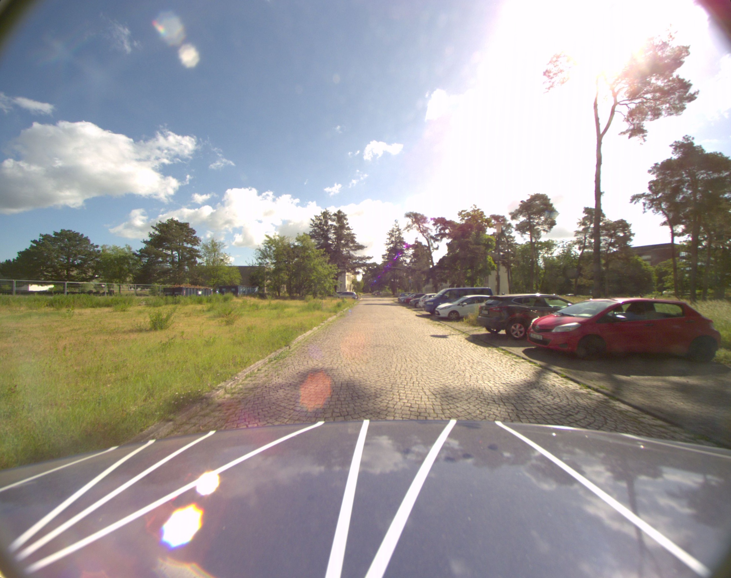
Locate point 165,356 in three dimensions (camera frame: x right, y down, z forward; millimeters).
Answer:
(-4799, 1532, 6103)

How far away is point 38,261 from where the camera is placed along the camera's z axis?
2348 inches

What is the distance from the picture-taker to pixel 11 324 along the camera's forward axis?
1066cm

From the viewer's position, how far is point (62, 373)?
4.77 m

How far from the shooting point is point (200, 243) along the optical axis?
209 feet

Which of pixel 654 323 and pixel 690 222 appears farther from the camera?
pixel 690 222

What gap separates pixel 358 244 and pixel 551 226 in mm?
39014

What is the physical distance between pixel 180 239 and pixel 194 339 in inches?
2693

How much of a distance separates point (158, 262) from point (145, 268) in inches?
230

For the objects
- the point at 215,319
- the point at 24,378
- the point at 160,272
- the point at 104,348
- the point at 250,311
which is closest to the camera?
the point at 24,378

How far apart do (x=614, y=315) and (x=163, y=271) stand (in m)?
73.1

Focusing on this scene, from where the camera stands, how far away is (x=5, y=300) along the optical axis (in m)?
16.2

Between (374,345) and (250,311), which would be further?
(250,311)

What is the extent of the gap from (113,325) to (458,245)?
4798 cm

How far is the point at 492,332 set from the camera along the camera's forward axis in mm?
9015

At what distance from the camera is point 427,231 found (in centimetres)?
5776

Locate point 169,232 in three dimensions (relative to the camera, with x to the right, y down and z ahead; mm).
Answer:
(-47008, -14116, 61274)

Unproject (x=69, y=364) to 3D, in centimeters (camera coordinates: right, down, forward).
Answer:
(-622, 152, 537)

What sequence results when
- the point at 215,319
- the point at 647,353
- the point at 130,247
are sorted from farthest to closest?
the point at 130,247 → the point at 215,319 → the point at 647,353

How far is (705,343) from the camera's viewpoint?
5941 millimetres

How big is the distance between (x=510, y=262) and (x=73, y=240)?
370ft

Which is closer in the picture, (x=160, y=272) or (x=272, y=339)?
(x=272, y=339)

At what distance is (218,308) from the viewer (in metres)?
16.8
